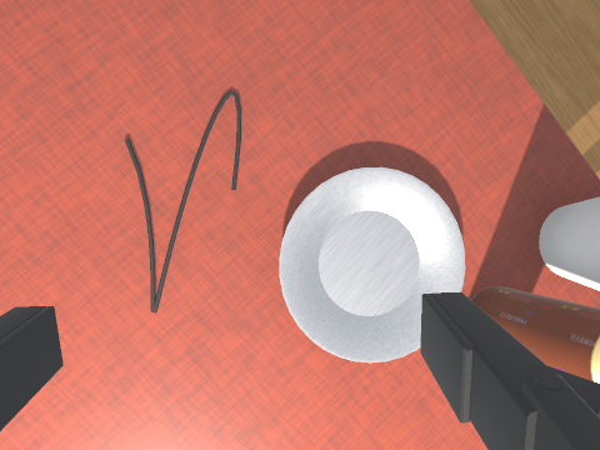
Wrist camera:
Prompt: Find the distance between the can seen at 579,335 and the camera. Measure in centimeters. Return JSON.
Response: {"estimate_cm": 26.3}

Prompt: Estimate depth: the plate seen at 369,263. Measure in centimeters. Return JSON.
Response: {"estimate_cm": 35.7}

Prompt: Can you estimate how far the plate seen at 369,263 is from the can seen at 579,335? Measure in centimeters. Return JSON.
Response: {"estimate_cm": 14.7}

